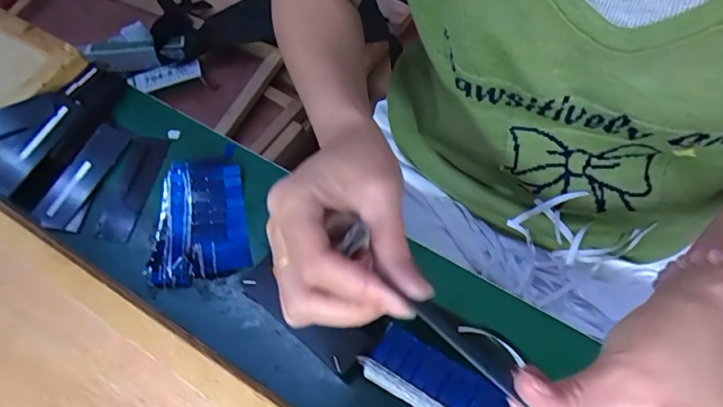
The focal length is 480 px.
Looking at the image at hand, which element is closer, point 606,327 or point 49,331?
point 49,331

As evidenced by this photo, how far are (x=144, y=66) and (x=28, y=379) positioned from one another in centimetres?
51.9

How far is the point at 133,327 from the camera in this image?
0.901 feet

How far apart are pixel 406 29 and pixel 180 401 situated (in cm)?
64.6

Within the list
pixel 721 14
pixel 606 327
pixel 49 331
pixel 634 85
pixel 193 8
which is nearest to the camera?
pixel 721 14

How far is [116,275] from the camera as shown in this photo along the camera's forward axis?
0.35 metres

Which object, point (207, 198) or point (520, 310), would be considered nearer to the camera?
point (520, 310)

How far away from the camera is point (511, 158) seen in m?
0.35

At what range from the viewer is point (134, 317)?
27.5 cm

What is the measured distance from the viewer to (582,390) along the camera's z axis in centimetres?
18.8

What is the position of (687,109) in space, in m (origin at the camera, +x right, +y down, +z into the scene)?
(0.180, -0.052, 0.263)

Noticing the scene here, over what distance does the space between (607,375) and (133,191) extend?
348 millimetres

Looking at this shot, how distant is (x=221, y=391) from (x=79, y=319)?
0.11 m

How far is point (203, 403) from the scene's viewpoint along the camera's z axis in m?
0.26

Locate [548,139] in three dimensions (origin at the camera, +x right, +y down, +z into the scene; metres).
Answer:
(0.136, -0.047, 0.346)

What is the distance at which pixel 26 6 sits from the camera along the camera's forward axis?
0.72 metres

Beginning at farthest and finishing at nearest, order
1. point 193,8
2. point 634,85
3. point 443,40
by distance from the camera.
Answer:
point 193,8, point 443,40, point 634,85

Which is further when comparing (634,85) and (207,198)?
(207,198)

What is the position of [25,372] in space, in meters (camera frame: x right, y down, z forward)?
(-0.201, 0.101, 0.285)

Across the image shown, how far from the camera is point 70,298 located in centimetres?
29.1

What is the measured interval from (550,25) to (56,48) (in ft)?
1.31

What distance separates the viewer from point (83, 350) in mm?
285

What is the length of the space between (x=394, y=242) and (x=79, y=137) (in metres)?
0.32
